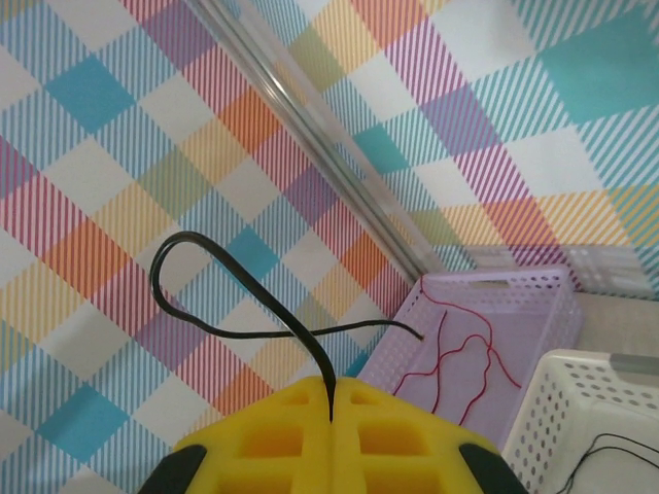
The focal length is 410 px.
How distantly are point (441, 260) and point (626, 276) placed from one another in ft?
1.072

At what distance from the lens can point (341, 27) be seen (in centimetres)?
54.0

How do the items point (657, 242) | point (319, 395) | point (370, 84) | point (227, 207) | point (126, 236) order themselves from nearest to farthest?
point (319, 395), point (657, 242), point (370, 84), point (126, 236), point (227, 207)

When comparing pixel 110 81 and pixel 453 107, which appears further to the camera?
pixel 110 81

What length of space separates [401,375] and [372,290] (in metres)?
0.223

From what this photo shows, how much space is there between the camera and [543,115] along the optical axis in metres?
0.439

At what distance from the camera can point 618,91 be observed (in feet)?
1.220

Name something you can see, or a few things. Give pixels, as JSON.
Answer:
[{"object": "black cable", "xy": [155, 281]}]

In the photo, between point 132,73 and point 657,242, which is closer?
point 657,242

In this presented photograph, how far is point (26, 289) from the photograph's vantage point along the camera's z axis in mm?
566

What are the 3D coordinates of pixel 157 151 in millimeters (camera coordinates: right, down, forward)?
(-269, -155, 647)

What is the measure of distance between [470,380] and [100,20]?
2.518 feet

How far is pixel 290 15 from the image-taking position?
0.588 m

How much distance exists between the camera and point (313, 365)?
2.558ft

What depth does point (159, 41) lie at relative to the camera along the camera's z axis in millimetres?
647

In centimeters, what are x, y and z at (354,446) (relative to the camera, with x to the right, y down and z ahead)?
(0.5, 3.1, 6.4)

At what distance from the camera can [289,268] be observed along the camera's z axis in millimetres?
756

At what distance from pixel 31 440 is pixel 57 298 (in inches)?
7.98
